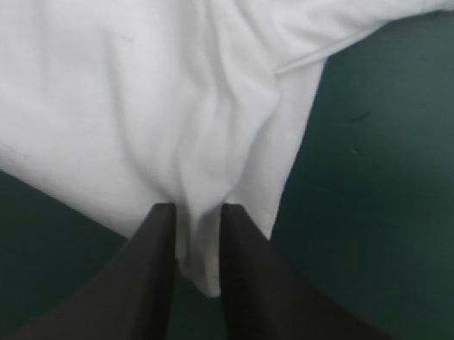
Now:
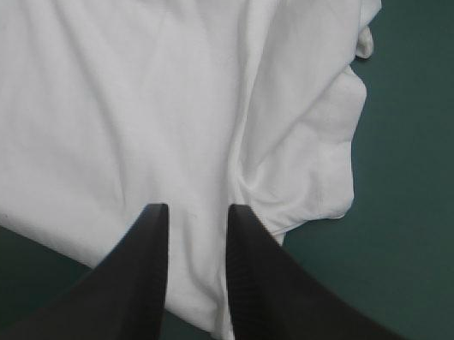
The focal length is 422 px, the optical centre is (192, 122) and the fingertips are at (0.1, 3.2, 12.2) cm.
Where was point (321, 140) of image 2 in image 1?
out of view
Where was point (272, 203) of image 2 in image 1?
out of view
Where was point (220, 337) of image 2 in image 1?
[188, 274]
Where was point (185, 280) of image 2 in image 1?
[118, 168]
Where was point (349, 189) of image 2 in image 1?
out of view
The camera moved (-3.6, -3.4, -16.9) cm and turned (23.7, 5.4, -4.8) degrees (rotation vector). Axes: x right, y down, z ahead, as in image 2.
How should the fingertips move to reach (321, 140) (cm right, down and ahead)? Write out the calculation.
Match in image 1: out of view, so can't triangulate
Estimated depth ≈ 30.2 cm
Right of the camera = (x − centre x) × depth / focal length = (321 − 192) × 30.2 / 422 = 9.2 cm
Down from the camera = (y − centre y) × depth / focal length = (140 − 122) × 30.2 / 422 = 1.3 cm
Offset = (right, down, depth) − fingertips = (9.2, 1.3, 30.2) − (0.1, 3.2, 12.2) = (9.1, -1.9, 18.0) cm
Between the fingers? no
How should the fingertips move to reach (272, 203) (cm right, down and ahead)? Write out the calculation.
Match in image 1: out of view, so can't triangulate
Estimated depth ≈ 29.4 cm
Right of the camera = (x − centre x) × depth / focal length = (272 − 192) × 29.4 / 422 = 5.6 cm
Down from the camera = (y − centre y) × depth / focal length = (203 − 122) × 29.4 / 422 = 5.6 cm
Offset = (right, down, depth) − fingertips = (5.6, 5.6, 29.4) − (0.1, 3.2, 12.2) = (5.5, 2.4, 17.2) cm
Between the fingers? no
